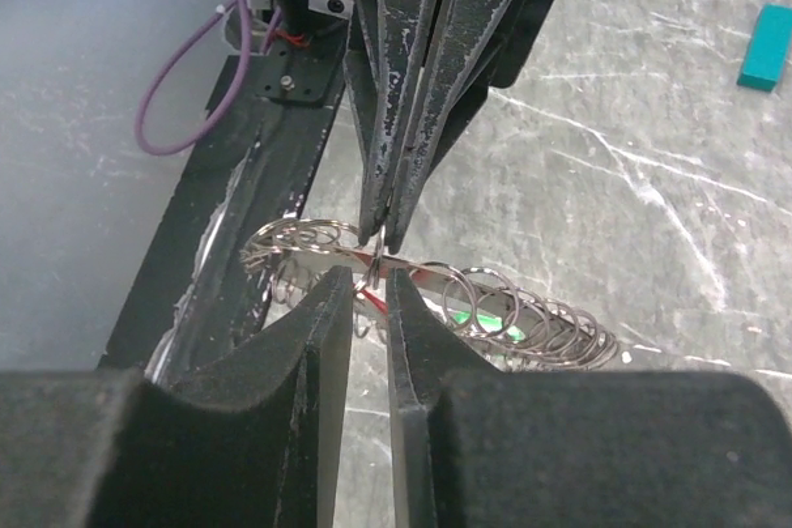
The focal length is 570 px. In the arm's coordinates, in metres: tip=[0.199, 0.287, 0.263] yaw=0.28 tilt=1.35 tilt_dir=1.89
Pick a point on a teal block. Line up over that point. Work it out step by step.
Teal block: at (767, 50)
Going straight down, the gripper lands at: (452, 416)
Error right in the picture ~ 0.258 m
Error up in the picture ~ 0.260 m
Picture right, in the arm's axes = (cos(yaw), sin(yaw)) = (cos(0.28), sin(0.28)) = (0.961, 0.276)
Picture up, in the arm's axes = (-sin(yaw), cos(yaw)) = (-0.276, 0.961)
Move = error right * picture right + error up * picture up = 0.258 * (0.961, 0.276) + 0.260 * (-0.276, 0.961) = (0.176, 0.321) m
New position = tip + move = (0.199, 0.287) + (0.176, 0.321) = (0.375, 0.608) m
Length of the move = sqrt(0.176**2 + 0.321**2) = 0.366 m
Lined up before the move (within 0.02 m)? 0.366 >= 0.02, so no
